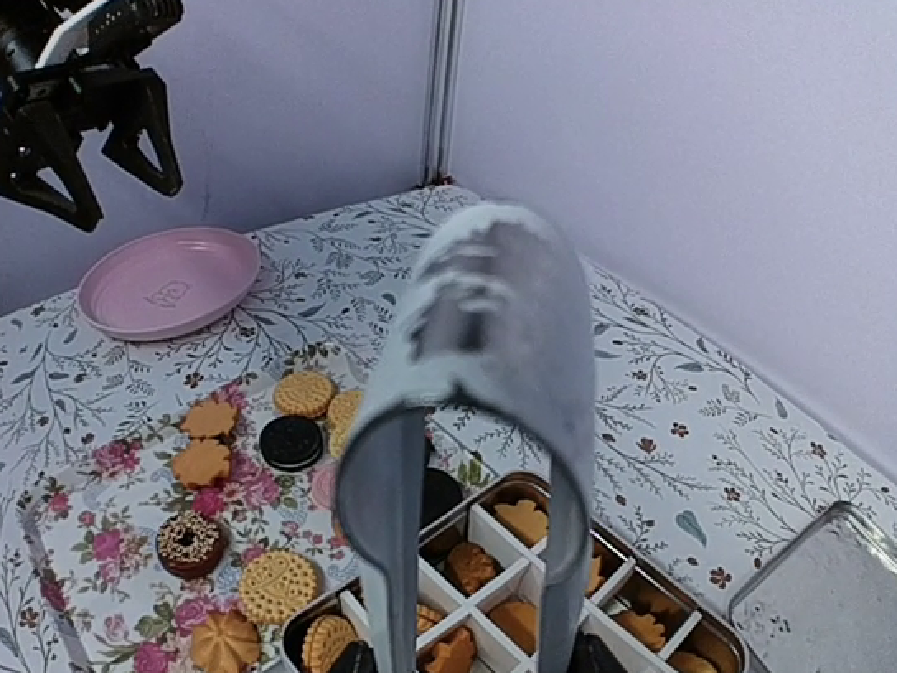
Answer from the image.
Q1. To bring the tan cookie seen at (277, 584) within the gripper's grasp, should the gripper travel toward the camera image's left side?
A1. Yes

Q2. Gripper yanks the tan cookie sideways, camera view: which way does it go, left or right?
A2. Right

